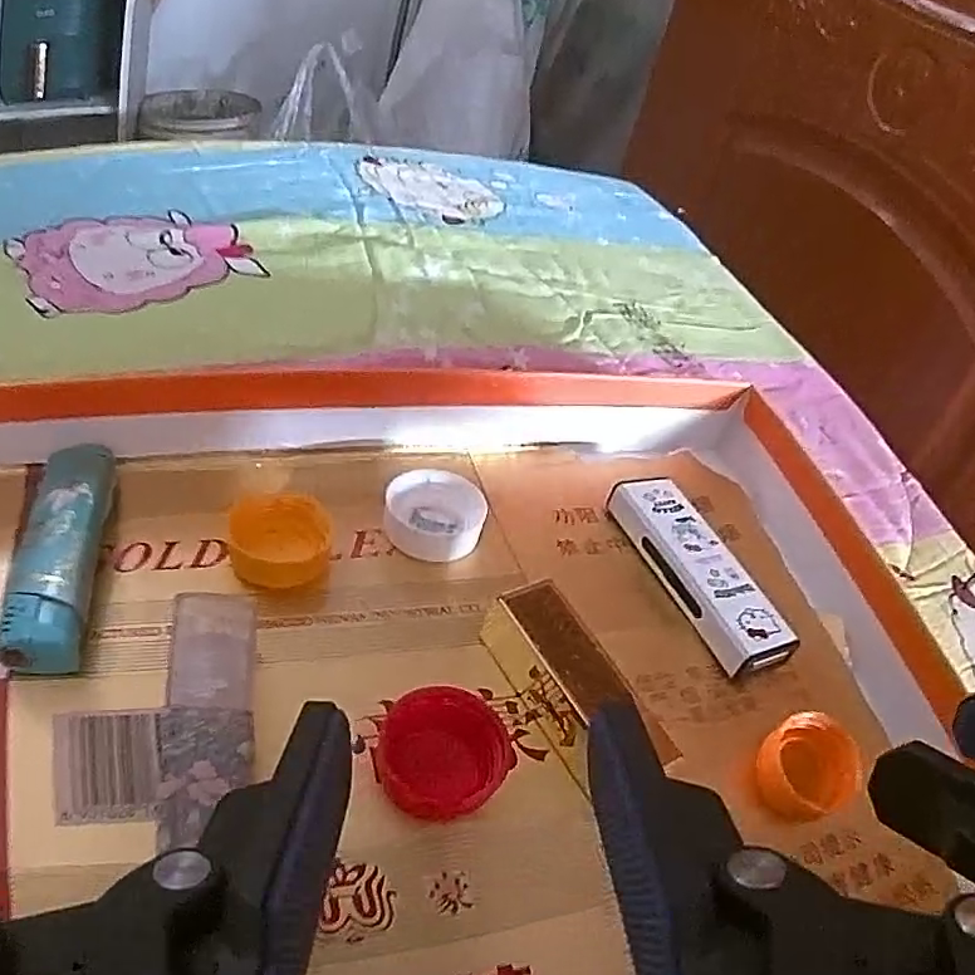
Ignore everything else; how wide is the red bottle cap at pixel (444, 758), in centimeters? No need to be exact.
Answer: 3 cm.
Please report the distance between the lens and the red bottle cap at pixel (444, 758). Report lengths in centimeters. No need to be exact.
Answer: 17 cm.
